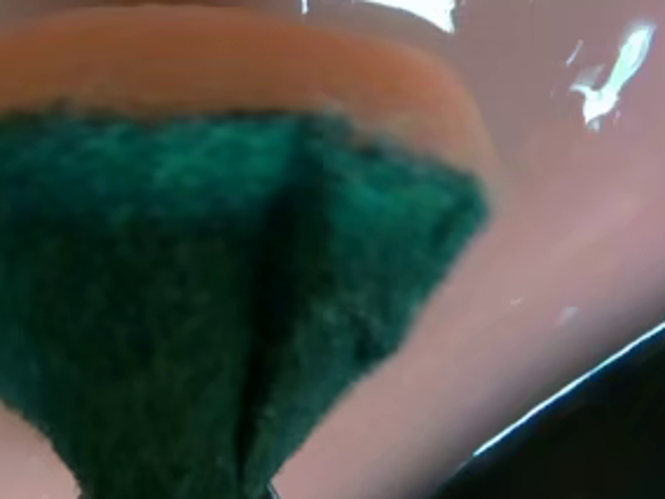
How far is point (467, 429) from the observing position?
0.156 m

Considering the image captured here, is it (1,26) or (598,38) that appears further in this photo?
(598,38)

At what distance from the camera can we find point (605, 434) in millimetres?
152

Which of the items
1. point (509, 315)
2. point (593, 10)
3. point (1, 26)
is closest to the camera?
point (1, 26)

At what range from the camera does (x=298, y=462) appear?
15.0 cm

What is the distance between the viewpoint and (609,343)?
153mm

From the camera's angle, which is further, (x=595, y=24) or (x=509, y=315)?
(x=509, y=315)

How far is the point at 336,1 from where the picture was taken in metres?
0.106

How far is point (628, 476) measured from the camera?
14.6 centimetres

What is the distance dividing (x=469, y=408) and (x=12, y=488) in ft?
0.285

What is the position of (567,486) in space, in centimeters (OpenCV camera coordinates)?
(4.1, 4.3, 15.1)

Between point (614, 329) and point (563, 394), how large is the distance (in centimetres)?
1.6

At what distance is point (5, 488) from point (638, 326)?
0.393 feet

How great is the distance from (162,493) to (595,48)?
0.304 ft

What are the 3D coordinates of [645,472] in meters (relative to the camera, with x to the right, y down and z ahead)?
(0.052, 0.038, 0.145)

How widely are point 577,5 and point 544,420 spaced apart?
79 mm

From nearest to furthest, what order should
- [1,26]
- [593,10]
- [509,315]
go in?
[1,26] < [593,10] < [509,315]

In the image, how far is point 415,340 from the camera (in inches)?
5.56

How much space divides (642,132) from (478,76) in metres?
0.030

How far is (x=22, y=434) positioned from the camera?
129 millimetres

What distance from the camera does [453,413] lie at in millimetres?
153

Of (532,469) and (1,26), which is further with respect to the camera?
(532,469)

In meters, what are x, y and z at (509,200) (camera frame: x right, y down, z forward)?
(0.028, -0.008, 0.131)
